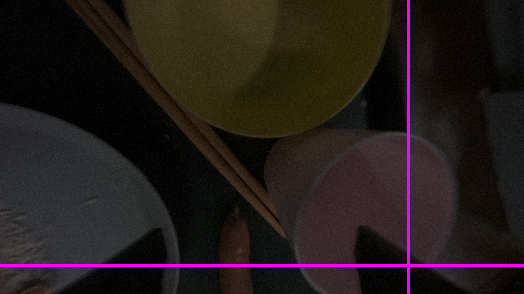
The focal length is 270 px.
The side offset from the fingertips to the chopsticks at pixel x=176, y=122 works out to 5.1 cm left.
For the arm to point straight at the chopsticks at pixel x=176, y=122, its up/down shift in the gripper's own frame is 1.4 cm up.
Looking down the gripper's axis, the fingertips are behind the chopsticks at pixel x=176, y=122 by 8.1 cm.
